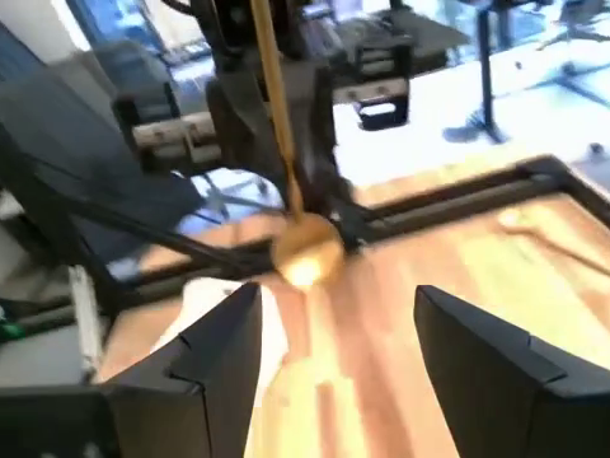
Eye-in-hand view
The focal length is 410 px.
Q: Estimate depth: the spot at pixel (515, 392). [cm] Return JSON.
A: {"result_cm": 6.4}
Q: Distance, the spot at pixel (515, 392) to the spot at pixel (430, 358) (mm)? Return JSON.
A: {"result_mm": 32}
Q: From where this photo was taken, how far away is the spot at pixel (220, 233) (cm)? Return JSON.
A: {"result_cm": 78.1}
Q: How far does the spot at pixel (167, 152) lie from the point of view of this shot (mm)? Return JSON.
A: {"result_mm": 266}
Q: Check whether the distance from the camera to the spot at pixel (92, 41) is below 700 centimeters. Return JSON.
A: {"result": true}
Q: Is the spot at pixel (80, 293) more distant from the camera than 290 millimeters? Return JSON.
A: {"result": true}
